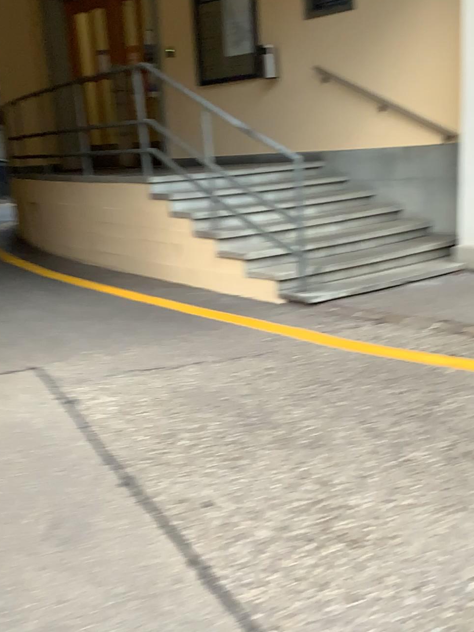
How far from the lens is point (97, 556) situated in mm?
2572

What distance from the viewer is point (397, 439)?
3396 mm

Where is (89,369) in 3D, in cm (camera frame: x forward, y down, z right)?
(439, 30, -83)

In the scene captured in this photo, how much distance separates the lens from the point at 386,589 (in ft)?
7.64

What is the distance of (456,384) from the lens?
4.01 m

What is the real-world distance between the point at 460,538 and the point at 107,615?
3.90 ft

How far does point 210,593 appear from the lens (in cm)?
235

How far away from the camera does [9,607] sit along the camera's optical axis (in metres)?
2.32

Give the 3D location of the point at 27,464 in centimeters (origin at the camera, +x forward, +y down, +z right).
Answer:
(327, 63, -89)

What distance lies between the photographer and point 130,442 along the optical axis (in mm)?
3442

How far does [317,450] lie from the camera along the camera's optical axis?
332 centimetres

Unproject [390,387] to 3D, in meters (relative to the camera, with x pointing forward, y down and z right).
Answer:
(4.01, 0.37, 0.80)

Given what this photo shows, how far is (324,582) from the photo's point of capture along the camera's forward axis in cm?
238
